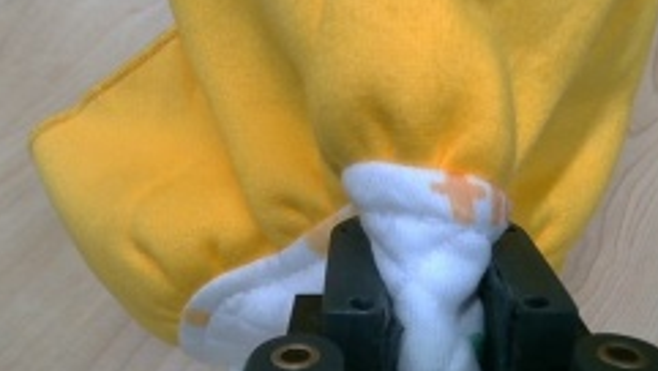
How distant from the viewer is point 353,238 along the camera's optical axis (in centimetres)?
9.4

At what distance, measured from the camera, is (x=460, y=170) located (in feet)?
0.266

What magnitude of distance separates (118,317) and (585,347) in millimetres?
198

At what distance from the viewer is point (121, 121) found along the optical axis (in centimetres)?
13.9

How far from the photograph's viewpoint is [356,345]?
7.5 cm

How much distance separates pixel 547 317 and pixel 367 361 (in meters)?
0.024

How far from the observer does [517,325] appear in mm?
74

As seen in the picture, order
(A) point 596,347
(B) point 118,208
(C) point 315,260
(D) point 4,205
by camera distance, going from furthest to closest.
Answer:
(D) point 4,205 → (B) point 118,208 → (C) point 315,260 → (A) point 596,347

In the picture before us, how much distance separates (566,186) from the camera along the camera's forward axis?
11.1 centimetres

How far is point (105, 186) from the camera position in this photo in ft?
0.422

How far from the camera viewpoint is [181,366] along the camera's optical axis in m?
0.221

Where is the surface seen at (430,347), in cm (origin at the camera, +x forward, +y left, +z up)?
(8.0, -1.4, -2.3)

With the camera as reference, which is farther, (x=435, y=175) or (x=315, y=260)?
(x=315, y=260)

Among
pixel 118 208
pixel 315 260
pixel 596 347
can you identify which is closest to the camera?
pixel 596 347

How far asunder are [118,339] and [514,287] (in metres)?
0.187

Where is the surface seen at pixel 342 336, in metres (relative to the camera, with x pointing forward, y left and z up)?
(0.075, -0.002, -0.020)

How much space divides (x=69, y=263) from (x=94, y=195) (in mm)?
128

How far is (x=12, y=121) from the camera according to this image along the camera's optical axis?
0.887 ft

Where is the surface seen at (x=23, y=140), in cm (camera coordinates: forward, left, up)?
(26.6, 13.2, 1.9)

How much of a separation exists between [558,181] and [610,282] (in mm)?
138

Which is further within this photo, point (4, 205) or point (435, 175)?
point (4, 205)

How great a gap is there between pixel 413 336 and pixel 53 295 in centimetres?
19.6
